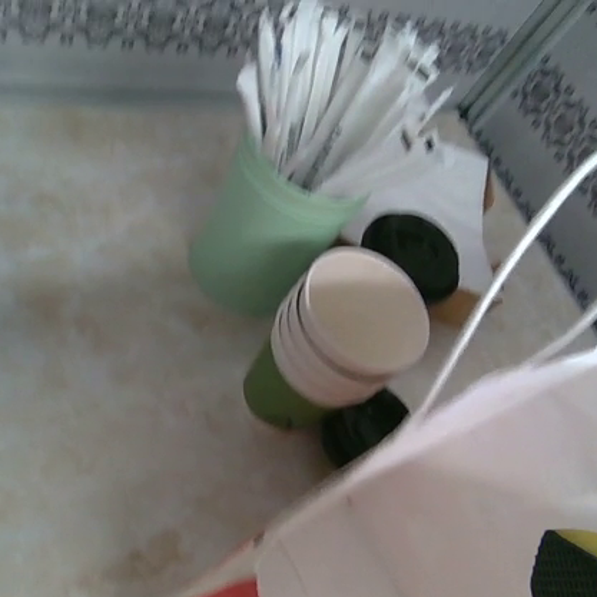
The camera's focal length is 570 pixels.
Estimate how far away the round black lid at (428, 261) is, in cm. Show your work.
Actual size ≈ 8.2 cm
Edge pixels: (379, 218), (455, 285)
Size in pixels = √((455 - 379)² + (285 - 218)²) = 101 px
Depth = focal length · actual size / size in pixels = 570 · 8.2 / 101 = 46.3 cm
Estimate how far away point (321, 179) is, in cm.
42.1
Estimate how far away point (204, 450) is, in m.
0.440
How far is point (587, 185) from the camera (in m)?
0.747
